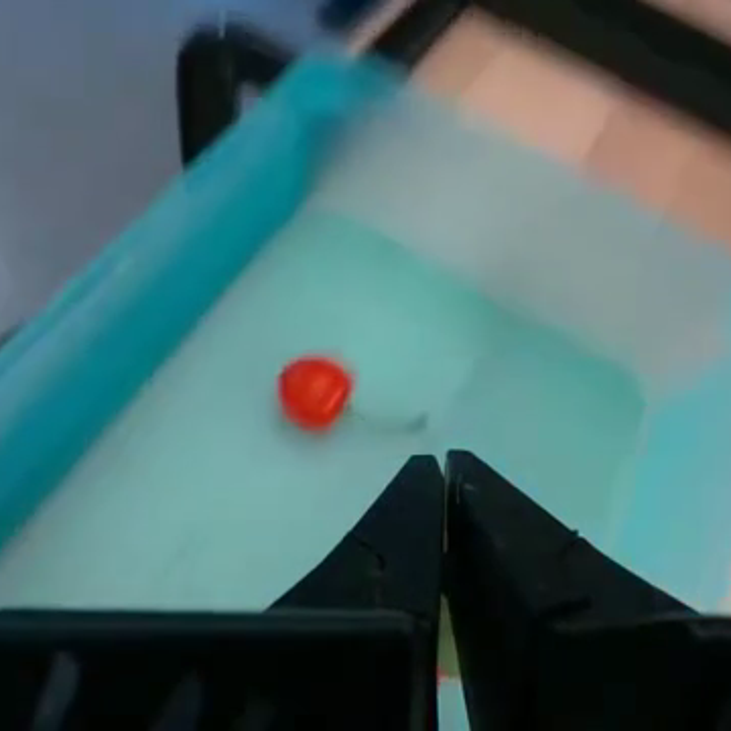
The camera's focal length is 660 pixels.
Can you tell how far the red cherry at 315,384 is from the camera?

220 mm

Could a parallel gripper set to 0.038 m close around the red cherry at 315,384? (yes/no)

yes

